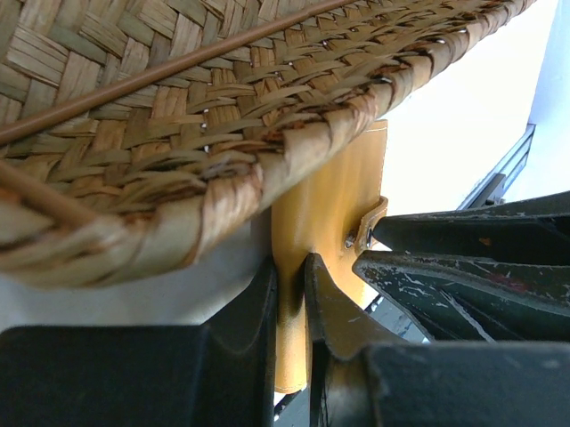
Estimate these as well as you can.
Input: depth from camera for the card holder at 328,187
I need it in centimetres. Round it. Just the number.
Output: 14
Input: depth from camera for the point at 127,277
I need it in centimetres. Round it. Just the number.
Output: 3
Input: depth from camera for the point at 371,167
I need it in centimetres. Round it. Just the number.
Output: 16
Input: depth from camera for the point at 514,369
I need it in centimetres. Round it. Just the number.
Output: 3
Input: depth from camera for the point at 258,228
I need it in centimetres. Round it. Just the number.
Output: 14
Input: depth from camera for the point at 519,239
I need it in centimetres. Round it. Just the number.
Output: 14
